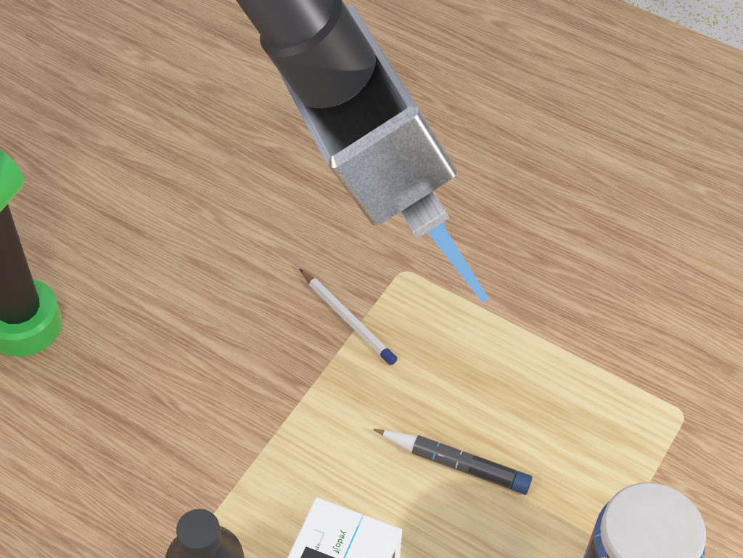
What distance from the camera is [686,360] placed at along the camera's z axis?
1195 mm

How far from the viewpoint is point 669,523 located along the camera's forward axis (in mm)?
945

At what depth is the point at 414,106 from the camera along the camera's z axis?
0.644 meters

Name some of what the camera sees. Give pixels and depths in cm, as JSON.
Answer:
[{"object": "pencil", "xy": [350, 319], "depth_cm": 120.3}]

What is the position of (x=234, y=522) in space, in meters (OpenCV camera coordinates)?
(-0.116, 0.205, 1.091)

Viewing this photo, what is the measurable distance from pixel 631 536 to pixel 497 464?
191mm

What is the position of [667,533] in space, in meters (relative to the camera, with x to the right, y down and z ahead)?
(0.214, 0.184, 0.940)

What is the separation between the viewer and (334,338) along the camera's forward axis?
120.3 cm

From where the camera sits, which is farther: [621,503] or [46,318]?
[46,318]

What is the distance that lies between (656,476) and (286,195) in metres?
0.456

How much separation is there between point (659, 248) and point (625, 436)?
0.715ft

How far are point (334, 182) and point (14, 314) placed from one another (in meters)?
0.349

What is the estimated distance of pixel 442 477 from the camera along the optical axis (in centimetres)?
112.0

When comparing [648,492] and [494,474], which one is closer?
[648,492]

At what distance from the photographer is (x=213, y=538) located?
0.897 m

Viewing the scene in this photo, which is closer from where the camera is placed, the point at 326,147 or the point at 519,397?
the point at 326,147

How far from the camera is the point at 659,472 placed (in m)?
1.126

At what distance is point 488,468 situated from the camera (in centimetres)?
110.6
